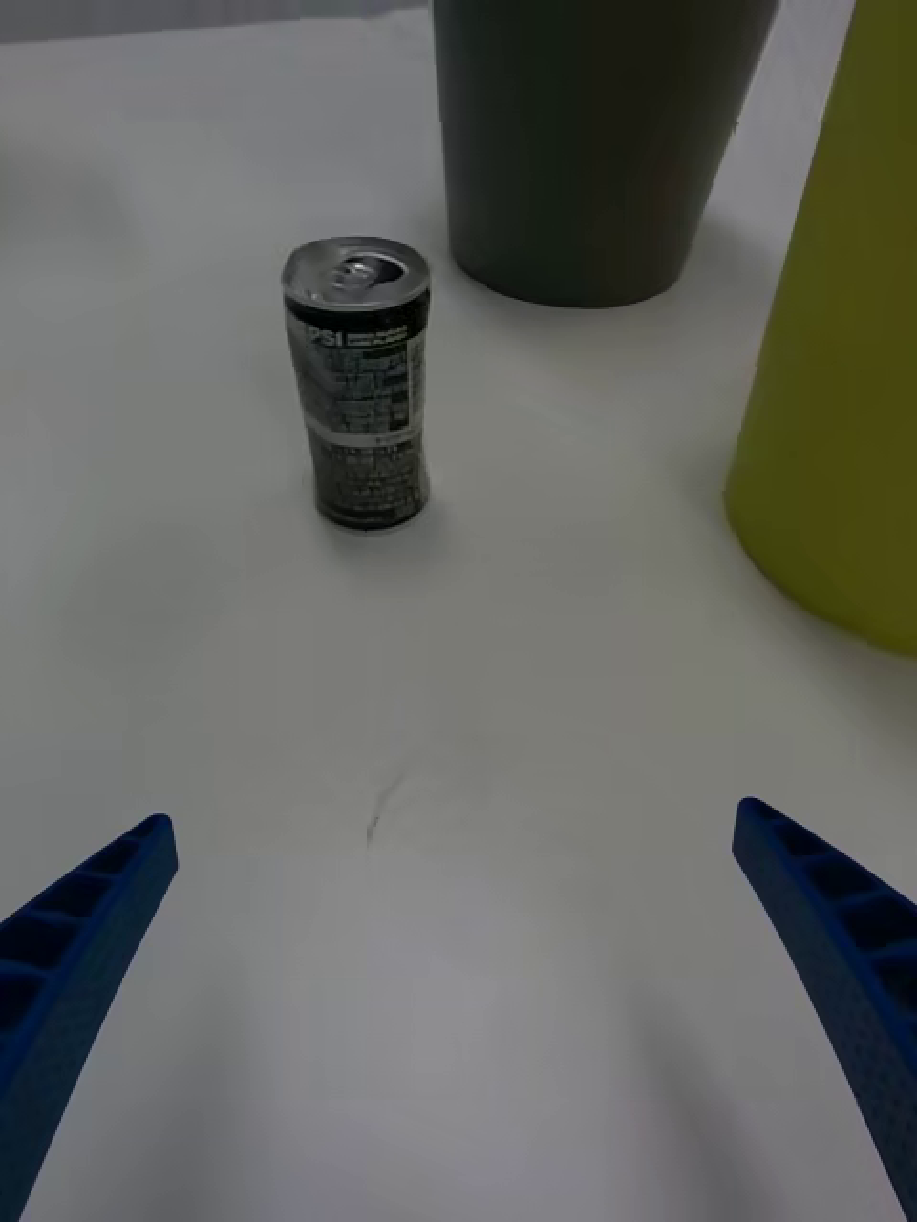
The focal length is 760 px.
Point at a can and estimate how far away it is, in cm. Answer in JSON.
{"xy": [360, 384], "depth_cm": 26.2}
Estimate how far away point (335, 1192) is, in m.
0.171
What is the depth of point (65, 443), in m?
0.338
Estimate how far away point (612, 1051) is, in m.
0.196
